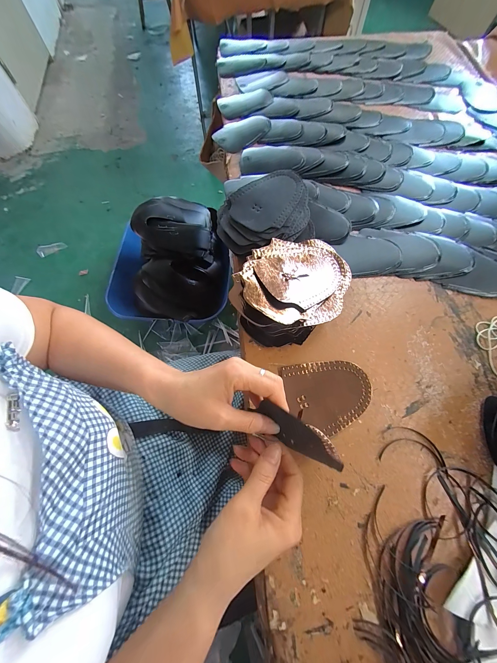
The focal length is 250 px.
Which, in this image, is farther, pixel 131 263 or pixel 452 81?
pixel 131 263

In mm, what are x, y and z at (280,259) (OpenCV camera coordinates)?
(46, -102, 349)

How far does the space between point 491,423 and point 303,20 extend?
1.917 m

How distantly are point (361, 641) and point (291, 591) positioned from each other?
7.8 centimetres

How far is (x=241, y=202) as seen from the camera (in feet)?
1.340

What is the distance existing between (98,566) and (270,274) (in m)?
0.322

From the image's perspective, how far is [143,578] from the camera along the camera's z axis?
0.928 feet

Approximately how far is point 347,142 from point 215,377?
0.589 meters

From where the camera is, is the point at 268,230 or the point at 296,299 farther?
the point at 268,230

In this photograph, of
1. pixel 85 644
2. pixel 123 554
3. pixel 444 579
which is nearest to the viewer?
pixel 85 644

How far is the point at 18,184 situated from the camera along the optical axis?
4.798 feet

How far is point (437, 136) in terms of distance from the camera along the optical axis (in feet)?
1.743

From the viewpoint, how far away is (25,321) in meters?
0.254

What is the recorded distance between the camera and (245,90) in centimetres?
63.4

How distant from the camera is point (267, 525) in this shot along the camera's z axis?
21.1cm

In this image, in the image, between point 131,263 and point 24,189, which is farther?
point 24,189

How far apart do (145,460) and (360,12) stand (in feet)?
7.278

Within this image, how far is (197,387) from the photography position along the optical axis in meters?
0.243

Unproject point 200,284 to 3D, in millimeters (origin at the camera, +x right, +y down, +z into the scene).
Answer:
(-193, -188, 989)

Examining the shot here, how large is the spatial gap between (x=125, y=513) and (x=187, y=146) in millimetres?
1925

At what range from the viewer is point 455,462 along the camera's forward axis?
30.8 centimetres

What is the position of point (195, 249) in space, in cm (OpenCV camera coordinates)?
(-20.5, -31.6, 95.1)

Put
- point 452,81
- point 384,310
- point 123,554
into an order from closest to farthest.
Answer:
point 123,554 → point 384,310 → point 452,81
